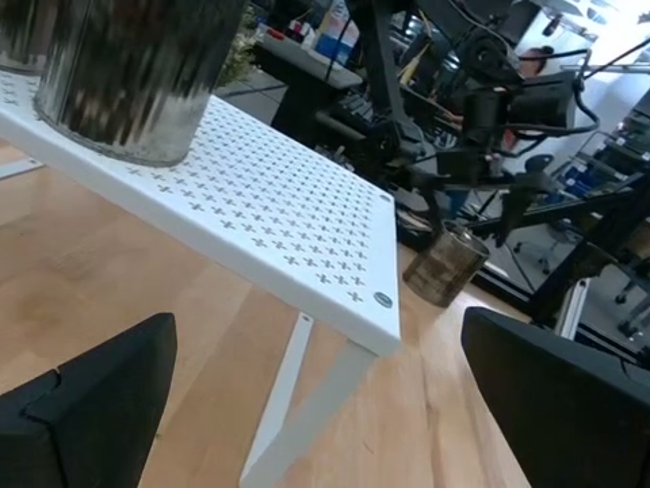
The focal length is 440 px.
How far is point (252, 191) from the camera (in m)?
0.240
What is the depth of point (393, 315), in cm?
19.6
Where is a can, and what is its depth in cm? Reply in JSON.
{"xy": [138, 52], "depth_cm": 17.7}
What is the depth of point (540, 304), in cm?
72.6
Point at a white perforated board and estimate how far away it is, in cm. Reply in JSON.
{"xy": [270, 210], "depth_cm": 22.9}
